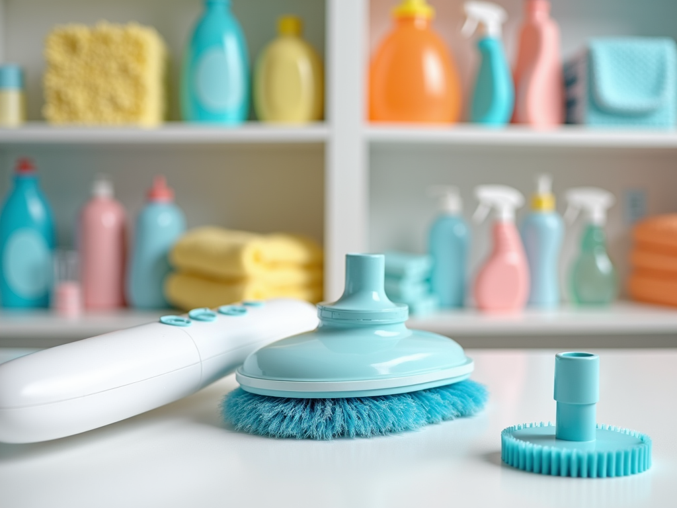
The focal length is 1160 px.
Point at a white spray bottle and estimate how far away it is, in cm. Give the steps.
Position in the image: (504, 254)
Opposite edges: (499, 185), (504, 311)
Apparent size = sqrt((504 - 499)^2 + (311 - 185)^2) = 126 px
Real size: about 21.1 cm
Depth = focal length * real size / apparent size = 1160 * 21.1 / 126 = 194.3 cm
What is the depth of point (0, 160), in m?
2.094
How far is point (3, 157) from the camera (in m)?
2.096
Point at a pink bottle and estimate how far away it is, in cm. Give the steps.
Position in the image: (102, 249)
Opposite edges: (102, 178), (102, 309)
Apparent size = 309 - 178 = 131 px
Real size: about 22.4 cm
Depth = focal length * real size / apparent size = 1160 * 22.4 / 131 = 198.4 cm
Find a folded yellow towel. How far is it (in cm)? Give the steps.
Position in the image: (228, 292)
Opposite edges: (164, 291), (321, 292)
Apparent size = sqrt((321 - 164)^2 + (292 - 291)^2) = 157 px
Real size: about 25.2 cm
Depth = focal length * real size / apparent size = 1160 * 25.2 / 157 = 186.2 cm
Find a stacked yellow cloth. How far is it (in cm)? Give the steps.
Position in the image: (242, 268)
Opposite edges: (167, 278), (321, 265)
Apparent size = sqrt((321 - 167)^2 + (278 - 265)^2) = 155 px
Real size: about 24.9 cm
Depth = focal length * real size / apparent size = 1160 * 24.9 / 155 = 186.3 cm
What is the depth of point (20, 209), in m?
1.948
